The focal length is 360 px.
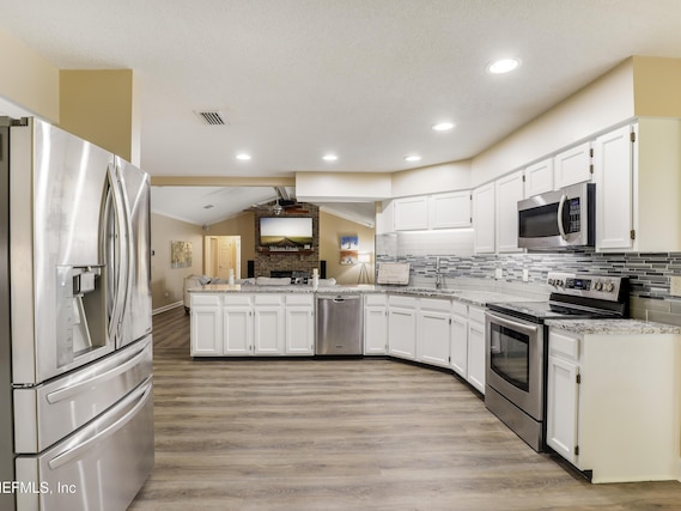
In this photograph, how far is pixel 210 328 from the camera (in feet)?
14.3

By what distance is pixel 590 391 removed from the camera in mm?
2130

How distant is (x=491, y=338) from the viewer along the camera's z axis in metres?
3.05

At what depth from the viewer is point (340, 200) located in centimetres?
517

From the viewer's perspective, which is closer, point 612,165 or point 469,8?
point 469,8

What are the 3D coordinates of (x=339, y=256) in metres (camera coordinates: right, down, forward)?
(-0.06, 0.04, 12.39)

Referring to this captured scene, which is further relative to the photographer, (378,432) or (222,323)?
(222,323)

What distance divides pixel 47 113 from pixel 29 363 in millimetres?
1621

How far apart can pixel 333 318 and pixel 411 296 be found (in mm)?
984

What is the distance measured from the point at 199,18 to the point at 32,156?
1.02 m

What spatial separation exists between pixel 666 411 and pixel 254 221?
37.0 ft

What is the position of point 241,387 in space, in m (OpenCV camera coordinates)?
(-0.98, 1.29, 3.52)

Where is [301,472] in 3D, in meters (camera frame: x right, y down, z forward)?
(-0.24, 1.28, 2.14)

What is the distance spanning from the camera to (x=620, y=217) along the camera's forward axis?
2.25m

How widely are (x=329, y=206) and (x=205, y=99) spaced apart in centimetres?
817

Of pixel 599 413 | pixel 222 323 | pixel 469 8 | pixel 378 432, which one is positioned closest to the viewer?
pixel 469 8

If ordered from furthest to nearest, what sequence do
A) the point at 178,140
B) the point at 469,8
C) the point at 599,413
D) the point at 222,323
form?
1. the point at 222,323
2. the point at 178,140
3. the point at 599,413
4. the point at 469,8

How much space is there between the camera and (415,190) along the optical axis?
467 centimetres

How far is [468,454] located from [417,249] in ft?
9.39

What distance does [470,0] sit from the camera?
5.35ft

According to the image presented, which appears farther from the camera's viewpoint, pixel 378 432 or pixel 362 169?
pixel 362 169

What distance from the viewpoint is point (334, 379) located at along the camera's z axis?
12.3ft

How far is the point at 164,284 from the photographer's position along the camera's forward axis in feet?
28.6
